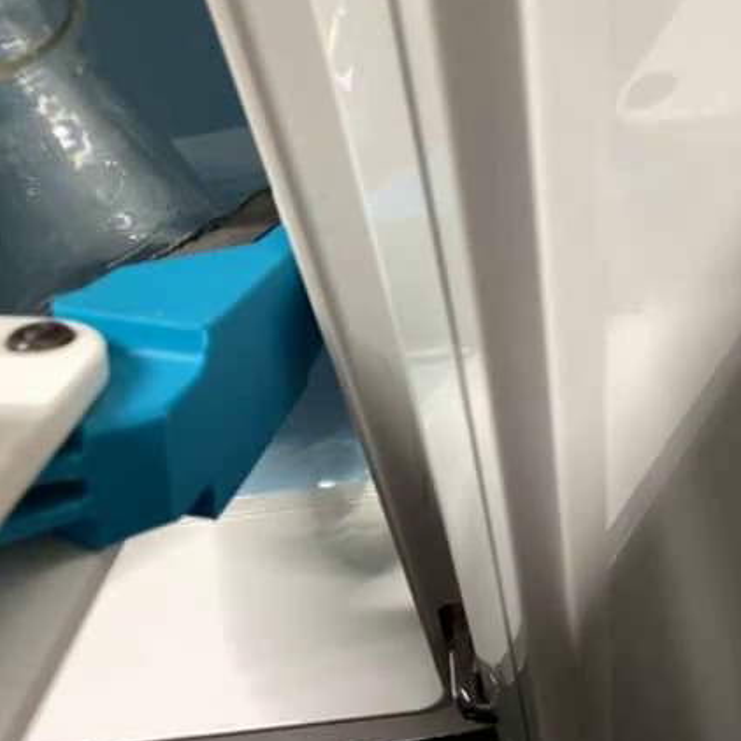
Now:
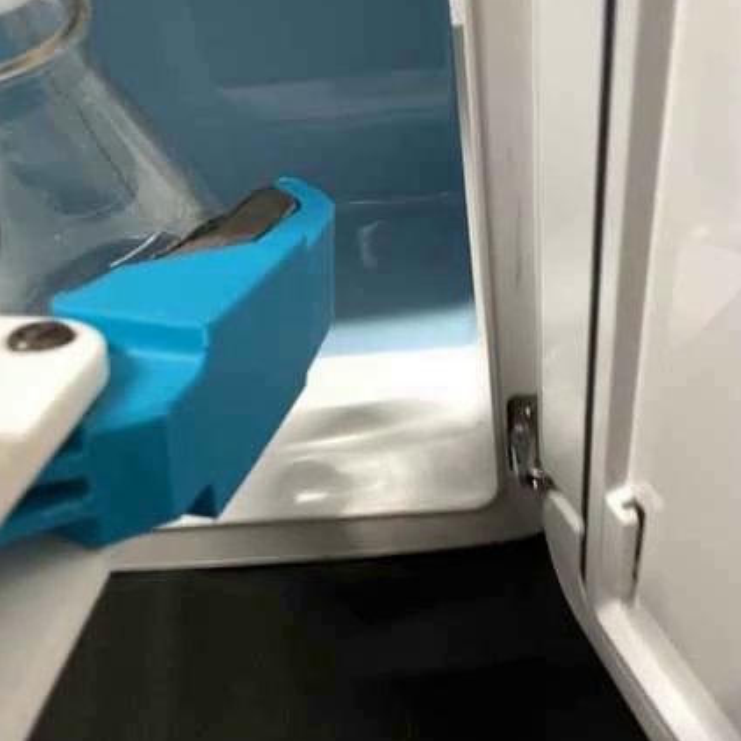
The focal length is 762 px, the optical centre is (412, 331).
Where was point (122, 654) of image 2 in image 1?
out of view
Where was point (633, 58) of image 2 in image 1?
[494, 392]
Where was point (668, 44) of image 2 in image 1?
[545, 374]
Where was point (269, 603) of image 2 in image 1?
out of view
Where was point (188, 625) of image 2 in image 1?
out of view
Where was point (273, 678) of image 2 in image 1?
out of view
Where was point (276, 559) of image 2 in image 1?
out of view
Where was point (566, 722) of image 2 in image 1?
out of view
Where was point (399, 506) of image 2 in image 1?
[335, 711]
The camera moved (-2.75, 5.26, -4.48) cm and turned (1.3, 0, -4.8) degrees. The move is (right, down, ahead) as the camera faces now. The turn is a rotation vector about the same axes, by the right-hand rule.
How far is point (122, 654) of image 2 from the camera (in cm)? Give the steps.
Match in image 1: out of view, so can't triangulate
Depth by eye ≈ 26.8 cm
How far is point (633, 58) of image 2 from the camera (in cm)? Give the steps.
Match in image 1: (494, 392)
Lens distortion: small
With the camera's turn undone = (494, 392) rotated by (-1.3, 0, 4.8) degrees = (488, 416)
Shift in y = 416 - 58 = 358 px
Pixels from centre = 416 - 331 = 85 px
Depth = (focal length · move down - pixels from centre · move ahead) / shift = (762 · 5.26 - 85 · (-4.48)) / 358 = (4008.12 - (-380.8)) / 358 = 4388.92 / 358 = 12.3 cm
